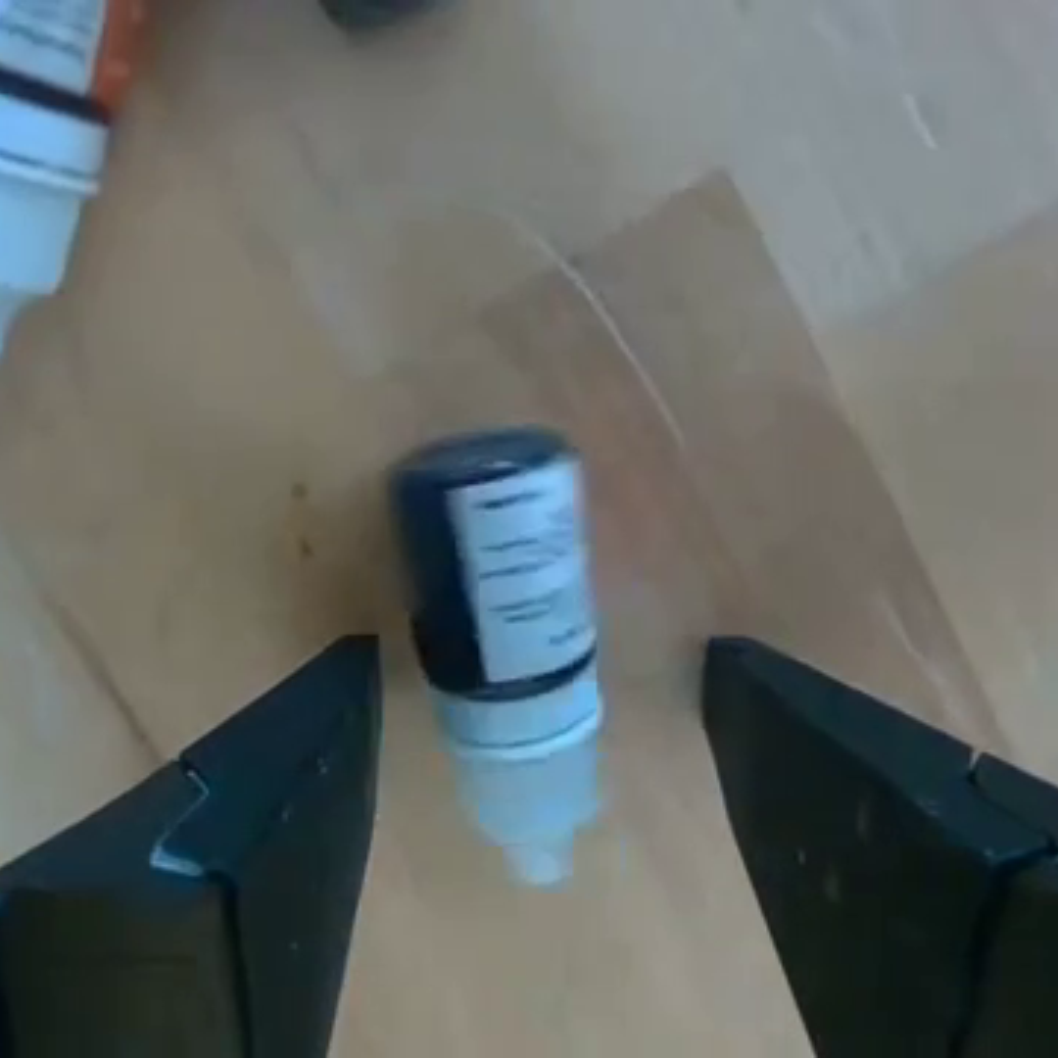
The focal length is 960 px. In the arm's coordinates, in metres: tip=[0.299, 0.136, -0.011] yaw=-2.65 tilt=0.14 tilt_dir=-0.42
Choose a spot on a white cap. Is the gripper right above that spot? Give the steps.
White cap: pixel (530, 783)
Going straight down, the gripper lands at: (568, 693)
Gap right in the picture ≈ -0.003 m
Gap up in the picture ≈ -0.005 m
Picture right, in the arm's axes = (cos(yaw), sin(yaw)) = (cos(-2.65), sin(-2.65)) = (-0.882, -0.472)
Picture up, in the arm's axes = (-sin(yaw), cos(yaw)) = (0.472, -0.882)
Move = gap right × picture right + gap up × picture up = -0.003 × (-0.882, -0.472) + (-0.005) × (0.472, -0.882) = (0.000, 0.006) m
Goal = tip + move = (0.299, 0.136) + (0.000, 0.006) = (0.299, 0.142) m
Distance to move = √(0.000² + 0.006²) = 0.006 m
Lined up (within 0.02 m)? 0.006 < 0.02, so yes
